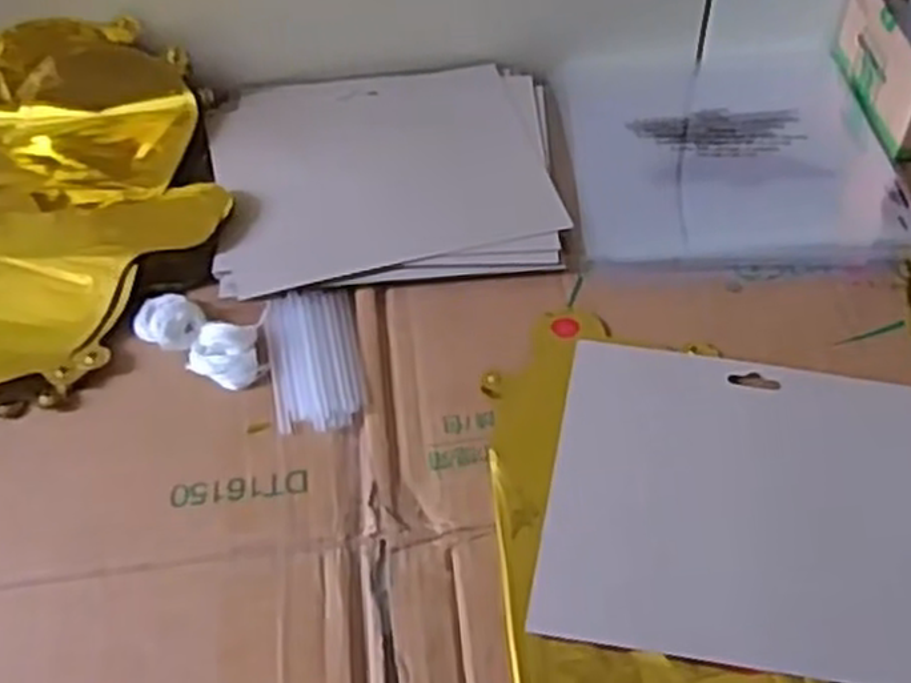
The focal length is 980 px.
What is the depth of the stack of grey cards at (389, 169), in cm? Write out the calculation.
Edges: (212, 270), (560, 194)
True span ≈ 21.6 cm
Span in the image = √((560 − 212)² + (270 − 194)²) = 356 px
Depth = focal length × true span ÷ span in the image = 980 × 21.6 ÷ 356 = 59.5 cm
